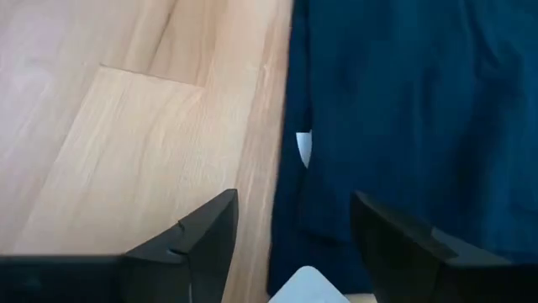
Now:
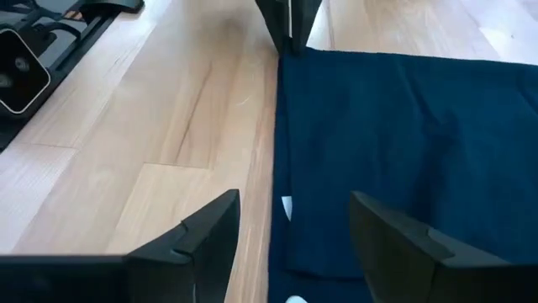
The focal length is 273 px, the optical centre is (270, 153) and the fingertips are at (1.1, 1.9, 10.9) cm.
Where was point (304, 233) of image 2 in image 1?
[323, 189]
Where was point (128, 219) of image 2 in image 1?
[75, 148]
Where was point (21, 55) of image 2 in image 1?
out of view
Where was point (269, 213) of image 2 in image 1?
[278, 155]
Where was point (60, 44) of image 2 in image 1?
out of view
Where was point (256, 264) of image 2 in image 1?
[259, 223]
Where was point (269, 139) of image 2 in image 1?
[282, 53]
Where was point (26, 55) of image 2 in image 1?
out of view
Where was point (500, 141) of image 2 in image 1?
out of view
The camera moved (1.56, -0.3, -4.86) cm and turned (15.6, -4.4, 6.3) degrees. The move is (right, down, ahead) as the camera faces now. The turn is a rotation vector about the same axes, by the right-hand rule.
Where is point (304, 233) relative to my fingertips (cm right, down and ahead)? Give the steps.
Match in image 1: (323, 189)
Lens distortion: small
With the camera's turn undone = (323, 189) rotated by (-15.6, 4.4, -6.3) degrees = (358, 263)
Disparity in x = 358 - 304 = 54 px
Pixels from centre = 358 - 270 = 88 px
Depth = (focal length * move right - pixels from centre * move ahead) / disparity = (273 * 1.56 - 88 * (-4.86)) / 54 = (425.88 - (-427.68)) / 54 = 853.56 / 54 = 15.8 cm
Right of the camera = (x - centre x) * depth / focal length = (304 - 270) * 15.8 / 273 = 2.0 cm
Down from the camera = (y - centre y) * depth / focal length = (233 - 153) * 15.8 / 273 = 4.6 cm
From the fingertips = (right, down, depth) - fingertips = (2.0, 4.6, 15.8) - (1.1, 1.9, 10.9) = (0.9, 2.7, 4.9) cm
Between the fingers? no
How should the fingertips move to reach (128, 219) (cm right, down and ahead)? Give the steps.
Match in image 1: (75, 148)
Lens distortion: small
With the camera's turn undone = (75, 148) rotated by (-15.6, 4.4, -6.3) degrees = (102, 243)
Disparity in x = 102 - 128 = -26 px
Pixels from centre = 102 - 270 = -168 px
Depth = (focal length * move right - pixels from centre * move ahead) / disparity = (273 * 1.56 - (-168) * (-4.86)) / (-26) = (425.88 - 816.48) / (-26) = -390.6 / (-26) = 15.0 cm
Right of the camera = (x - centre x) * depth / focal length = (128 - 270) * 15.0 / 273 = -7.8 cm
Down from the camera = (y - centre y) * depth / focal length = (219 - 153) * 15.0 / 273 = 3.6 cm
From the fingertips = (right, down, depth) - fingertips = (-7.8, 3.6, 15.0) - (1.1, 1.9, 10.9) = (-8.9, 1.7, 4.1) cm
Between the fingers? no
